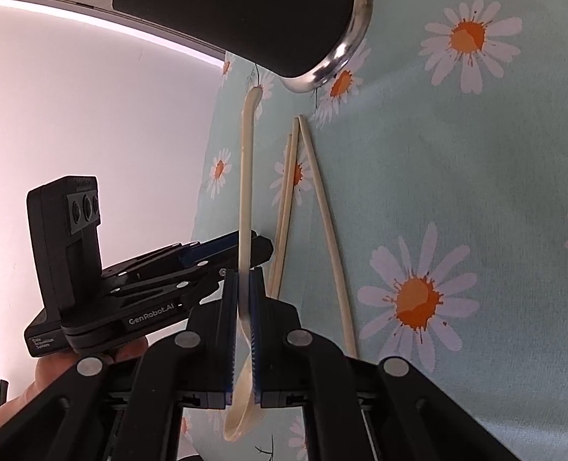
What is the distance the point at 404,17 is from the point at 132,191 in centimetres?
138.6

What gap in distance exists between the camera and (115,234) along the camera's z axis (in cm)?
124.8

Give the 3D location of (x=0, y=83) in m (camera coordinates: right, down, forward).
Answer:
(-1.305, -0.667, 0.870)

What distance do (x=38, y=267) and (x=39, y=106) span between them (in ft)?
4.67

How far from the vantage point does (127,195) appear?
4.216 feet

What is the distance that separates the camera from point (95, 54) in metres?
1.17

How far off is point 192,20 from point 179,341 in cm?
19.2

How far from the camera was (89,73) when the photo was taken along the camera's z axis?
1155 mm

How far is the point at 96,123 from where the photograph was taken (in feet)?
3.92

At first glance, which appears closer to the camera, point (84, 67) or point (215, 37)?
point (215, 37)

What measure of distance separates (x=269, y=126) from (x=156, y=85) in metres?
1.42

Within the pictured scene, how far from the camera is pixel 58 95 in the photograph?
1.07 metres

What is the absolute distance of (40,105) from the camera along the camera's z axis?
1.02 metres

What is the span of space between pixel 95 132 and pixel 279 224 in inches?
53.63

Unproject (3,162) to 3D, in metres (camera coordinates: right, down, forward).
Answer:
(-1.200, -0.268, 0.914)

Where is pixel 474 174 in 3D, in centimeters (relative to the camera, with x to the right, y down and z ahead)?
(8.3, -2.1, 11.5)

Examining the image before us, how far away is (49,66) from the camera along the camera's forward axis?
1025 millimetres

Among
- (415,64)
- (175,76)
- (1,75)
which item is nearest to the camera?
(415,64)

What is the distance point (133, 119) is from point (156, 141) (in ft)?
0.54

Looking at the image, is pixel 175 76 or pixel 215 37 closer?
pixel 215 37

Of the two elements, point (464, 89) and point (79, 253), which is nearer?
point (464, 89)

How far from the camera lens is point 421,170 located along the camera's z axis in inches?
5.45

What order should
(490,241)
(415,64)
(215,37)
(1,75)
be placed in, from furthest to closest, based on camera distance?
(1,75)
(215,37)
(415,64)
(490,241)
